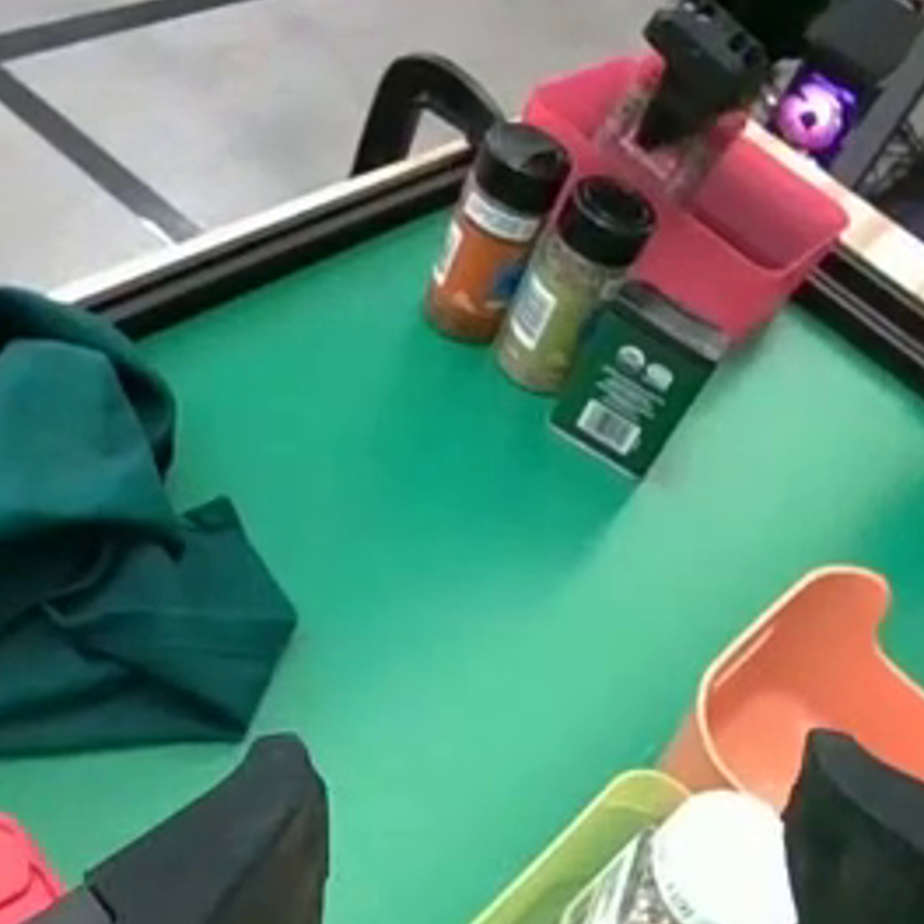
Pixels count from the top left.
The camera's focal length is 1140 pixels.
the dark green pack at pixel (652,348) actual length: 8 centimetres
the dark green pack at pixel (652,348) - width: 6 centimetres
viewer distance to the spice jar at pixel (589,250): 55 centimetres
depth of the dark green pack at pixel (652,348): 54 centimetres
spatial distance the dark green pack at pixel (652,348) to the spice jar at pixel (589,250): 6 centimetres
